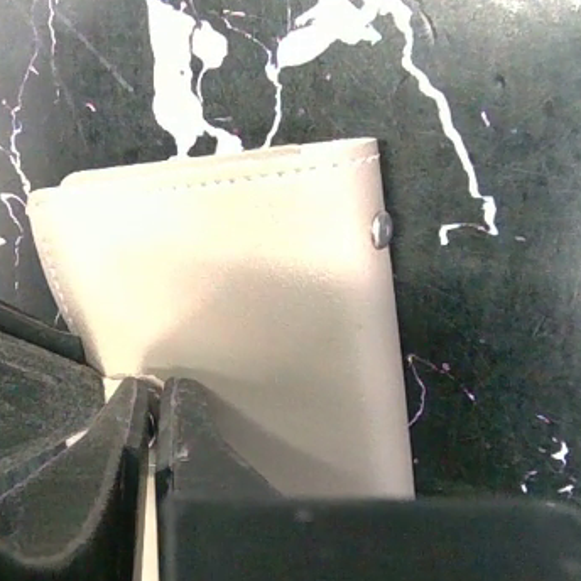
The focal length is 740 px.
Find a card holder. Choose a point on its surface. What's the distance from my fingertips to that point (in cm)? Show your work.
Where the fingertips would meet: at (156, 396), depth ≈ 14.9 cm
Card holder: at (238, 304), depth ≈ 13.9 cm
Forward = object depth − fingertip depth = 13.9 − 14.9 = -1.0 cm
Right of the fingertips ≈ 1.6 cm
Down from the fingertips ≈ -1.9 cm
Distance = √(forward² + right² + down²) = √((-1.0)² + 1.6² + (-1.9)²) = 2.7 cm
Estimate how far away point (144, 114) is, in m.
0.153
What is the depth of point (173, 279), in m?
0.141
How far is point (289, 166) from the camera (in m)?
0.128
